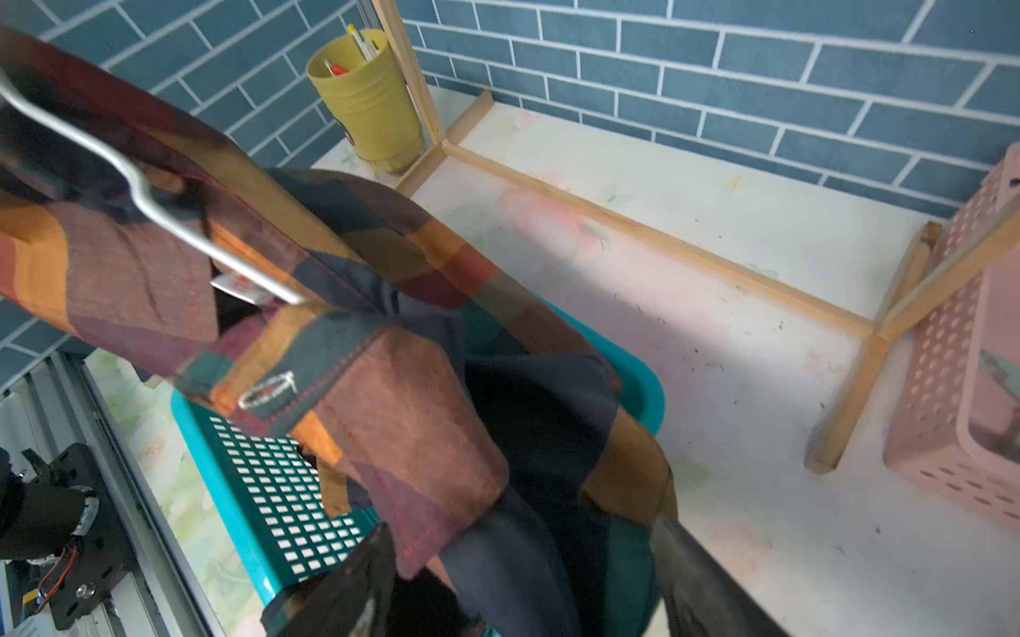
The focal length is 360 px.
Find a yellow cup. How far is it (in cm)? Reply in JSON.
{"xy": [366, 98], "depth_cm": 47.5}
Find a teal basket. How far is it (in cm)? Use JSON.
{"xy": [260, 479], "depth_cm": 29.0}
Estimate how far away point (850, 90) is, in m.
0.360
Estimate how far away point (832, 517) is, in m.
0.276
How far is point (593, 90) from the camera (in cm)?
54.4
